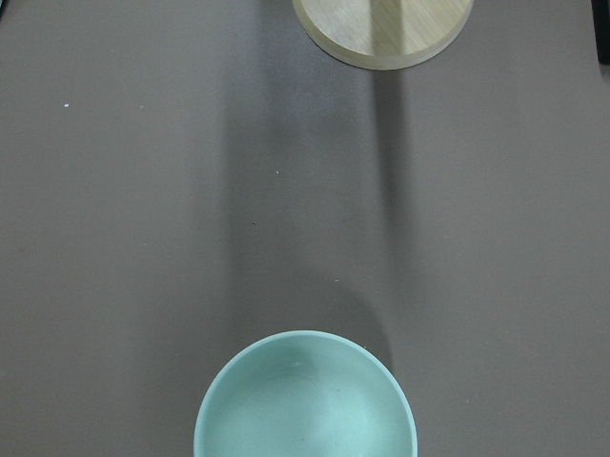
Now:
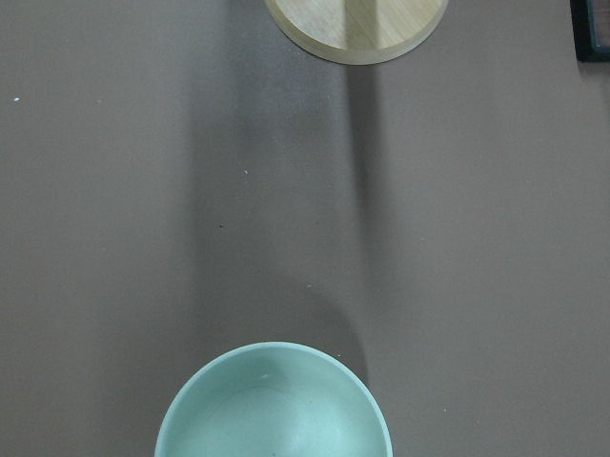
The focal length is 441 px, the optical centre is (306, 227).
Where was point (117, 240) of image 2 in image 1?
[158, 236]
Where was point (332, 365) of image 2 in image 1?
[359, 353]
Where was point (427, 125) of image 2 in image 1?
[451, 127]
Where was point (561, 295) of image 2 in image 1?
[583, 292]
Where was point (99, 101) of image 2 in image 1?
[141, 106]
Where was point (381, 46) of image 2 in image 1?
[406, 52]
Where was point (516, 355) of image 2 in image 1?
[537, 350]
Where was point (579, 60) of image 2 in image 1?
[602, 63]
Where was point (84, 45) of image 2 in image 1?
[127, 54]
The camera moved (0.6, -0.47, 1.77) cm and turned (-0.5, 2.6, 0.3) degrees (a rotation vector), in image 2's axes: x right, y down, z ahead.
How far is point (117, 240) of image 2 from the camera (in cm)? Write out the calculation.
Match in image 1: (158, 236)
Lens distortion: small
Without the rotation = (158, 236) rotated by (0.5, -2.6, -0.3) degrees = (135, 233)
Parallax in x = 135 - 117 = 18 px
Pixels from centre = 135 - 306 = -171 px
Depth = (focal length * move right - pixels from centre * move ahead) / parallax = (441 * 0.6 - (-171) * 1.77) / 18 = (264.6 - (-302.67)) / 18 = 567.27 / 18 = 31.5 cm
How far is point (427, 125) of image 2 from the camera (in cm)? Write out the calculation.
Match in image 1: (451, 127)
Lens distortion: small
Without the rotation = (451, 127) rotated by (0.5, -2.6, -0.3) degrees = (429, 124)
Parallax in x = 429 - 427 = 2 px, too small to triangulate
Depth by eye: about 33.8 cm
